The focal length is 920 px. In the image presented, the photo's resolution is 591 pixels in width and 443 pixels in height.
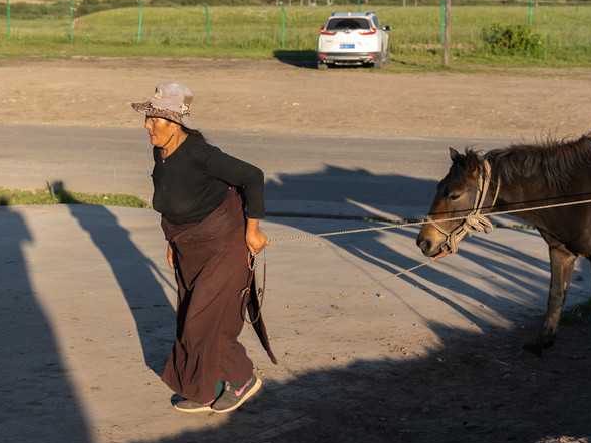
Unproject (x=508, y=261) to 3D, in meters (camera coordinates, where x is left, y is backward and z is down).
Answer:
(-2.14, -9.40, 0.40)

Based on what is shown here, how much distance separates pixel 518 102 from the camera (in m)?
21.8

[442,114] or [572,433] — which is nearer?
[572,433]

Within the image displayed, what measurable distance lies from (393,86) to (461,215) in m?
19.6

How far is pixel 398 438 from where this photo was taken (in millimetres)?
5426

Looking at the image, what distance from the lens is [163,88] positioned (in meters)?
5.23

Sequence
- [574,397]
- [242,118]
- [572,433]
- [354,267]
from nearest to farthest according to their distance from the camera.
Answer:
[572,433], [574,397], [354,267], [242,118]

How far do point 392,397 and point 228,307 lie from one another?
1.29 meters

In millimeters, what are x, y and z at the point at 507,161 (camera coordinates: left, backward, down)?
(-1475, -6482, -418)

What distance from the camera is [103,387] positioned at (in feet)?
19.1

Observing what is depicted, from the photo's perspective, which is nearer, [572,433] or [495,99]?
[572,433]

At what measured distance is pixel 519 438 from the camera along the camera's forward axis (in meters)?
5.24

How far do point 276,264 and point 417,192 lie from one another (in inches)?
162

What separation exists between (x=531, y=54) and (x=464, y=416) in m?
28.8

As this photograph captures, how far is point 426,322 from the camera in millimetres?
7494

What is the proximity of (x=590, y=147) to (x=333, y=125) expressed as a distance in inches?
517

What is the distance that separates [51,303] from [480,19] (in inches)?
1873

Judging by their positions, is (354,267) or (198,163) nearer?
(198,163)

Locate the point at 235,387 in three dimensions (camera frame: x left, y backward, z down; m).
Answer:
(0.37, -5.69, 1.03)

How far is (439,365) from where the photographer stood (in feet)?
21.6

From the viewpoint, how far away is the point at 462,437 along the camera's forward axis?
5398mm

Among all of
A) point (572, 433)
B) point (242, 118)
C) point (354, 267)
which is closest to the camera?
point (572, 433)

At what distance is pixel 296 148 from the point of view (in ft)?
54.2
